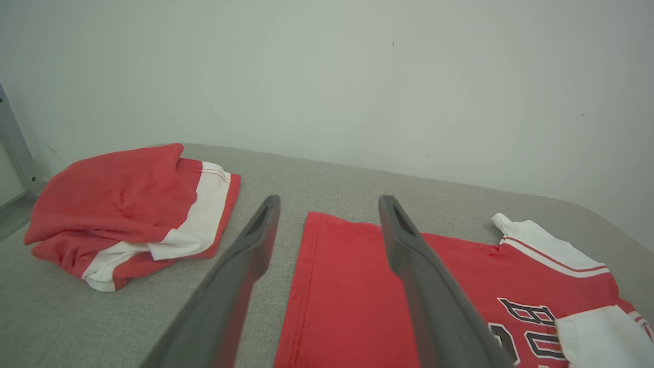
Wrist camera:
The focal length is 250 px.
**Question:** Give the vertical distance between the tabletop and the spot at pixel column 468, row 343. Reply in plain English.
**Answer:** Relative to the tabletop, the height of the spot at pixel column 468, row 343 is 154 mm.

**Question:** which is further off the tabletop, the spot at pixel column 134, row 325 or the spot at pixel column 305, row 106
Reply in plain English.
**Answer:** The one that's higher is the spot at pixel column 305, row 106.

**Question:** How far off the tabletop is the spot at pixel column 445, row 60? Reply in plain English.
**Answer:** Measured up from the tabletop, the spot at pixel column 445, row 60 is at 184 mm.

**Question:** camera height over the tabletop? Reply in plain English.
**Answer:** The lens's height over the tabletop is 207 mm.

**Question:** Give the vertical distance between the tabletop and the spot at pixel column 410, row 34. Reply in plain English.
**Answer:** Relative to the tabletop, the height of the spot at pixel column 410, row 34 is 224 mm.

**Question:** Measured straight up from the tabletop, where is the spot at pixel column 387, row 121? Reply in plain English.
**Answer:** Relative to the tabletop, the height of the spot at pixel column 387, row 121 is 33 mm.

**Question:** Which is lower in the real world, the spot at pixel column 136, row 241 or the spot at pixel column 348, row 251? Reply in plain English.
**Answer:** Of the spot at pixel column 136, row 241 and the spot at pixel column 348, row 251, the spot at pixel column 348, row 251 is lower.

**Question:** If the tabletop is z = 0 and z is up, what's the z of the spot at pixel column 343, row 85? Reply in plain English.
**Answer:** The spot at pixel column 343, row 85 is 105 mm above the tabletop.

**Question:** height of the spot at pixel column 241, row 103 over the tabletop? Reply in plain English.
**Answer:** Relative to the tabletop, the height of the spot at pixel column 241, row 103 is 41 mm.

